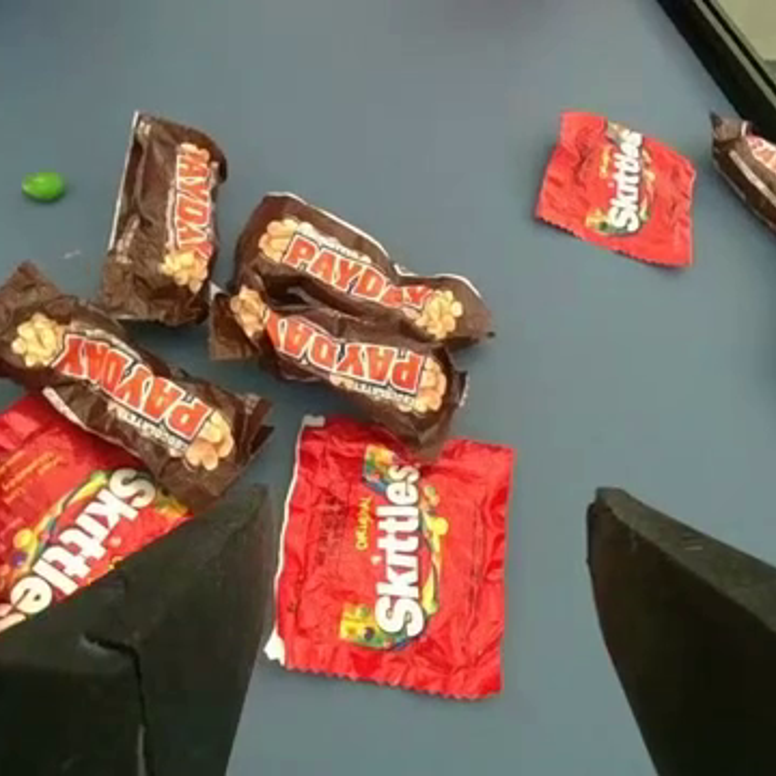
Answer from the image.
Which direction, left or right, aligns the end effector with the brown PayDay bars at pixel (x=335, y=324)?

left

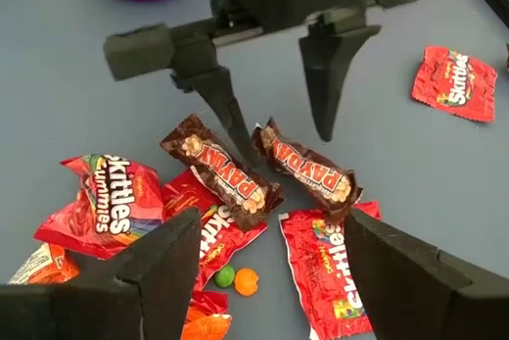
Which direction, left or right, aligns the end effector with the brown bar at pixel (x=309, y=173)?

right

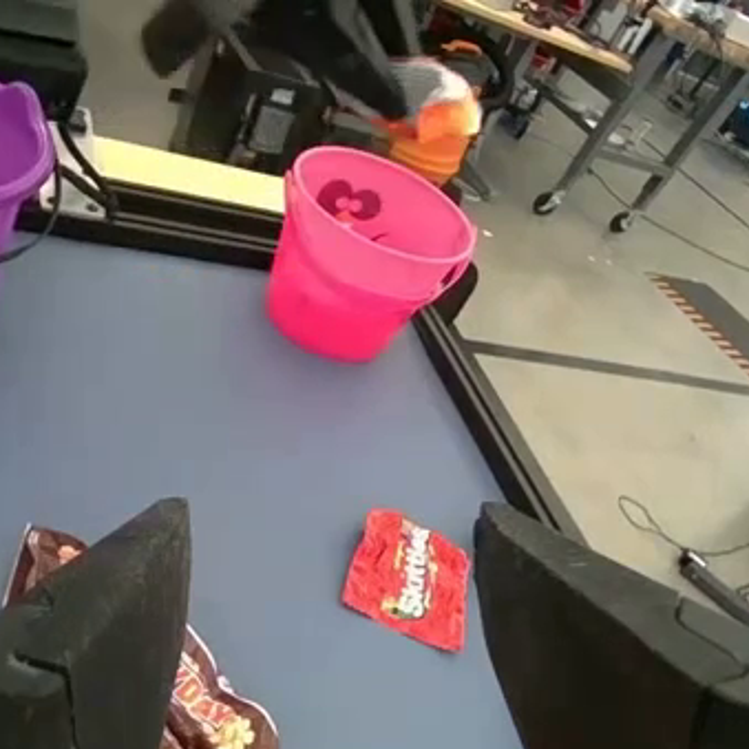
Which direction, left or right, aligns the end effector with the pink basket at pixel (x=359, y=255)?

right

